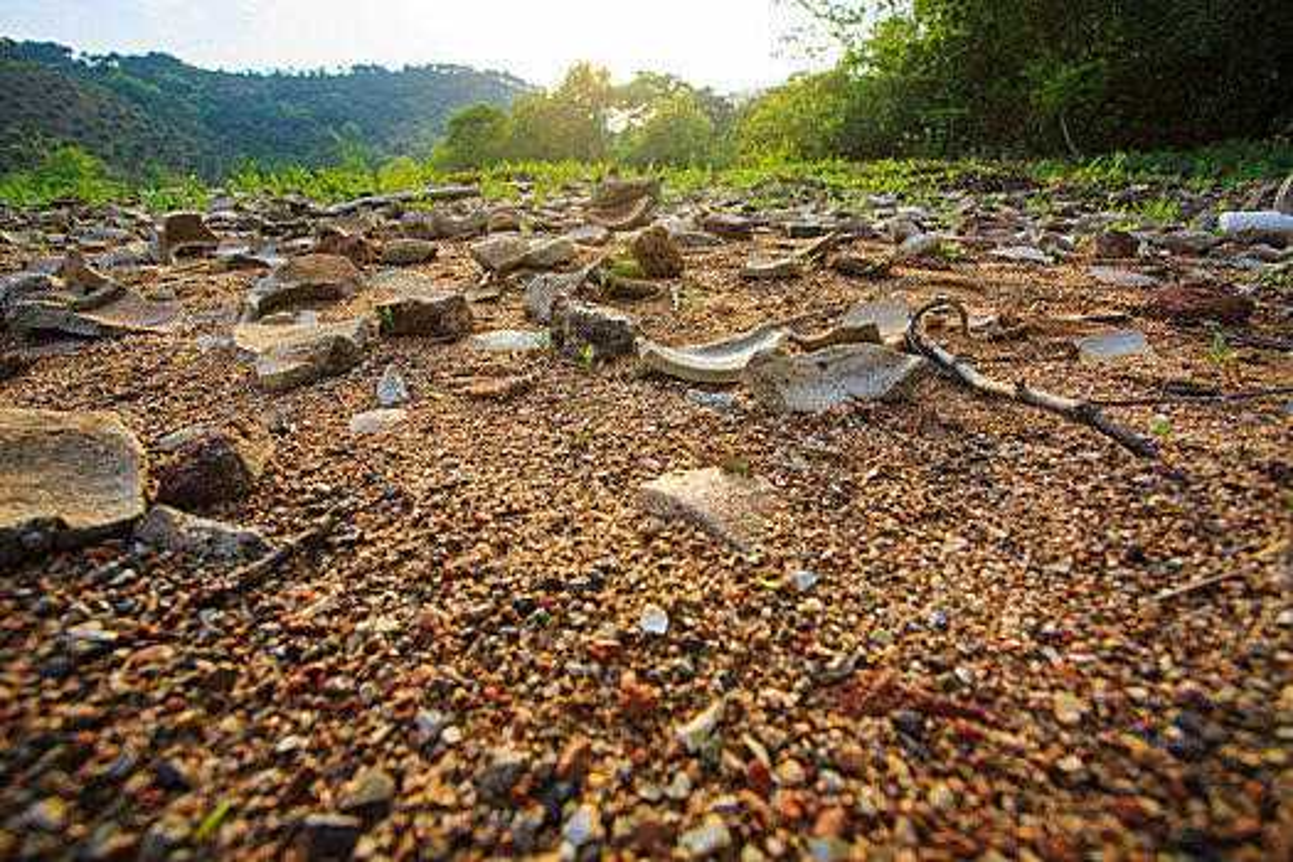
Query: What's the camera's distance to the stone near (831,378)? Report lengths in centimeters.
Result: Approximately 34.1 cm.
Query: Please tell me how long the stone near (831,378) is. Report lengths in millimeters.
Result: Best guess, 89 mm.
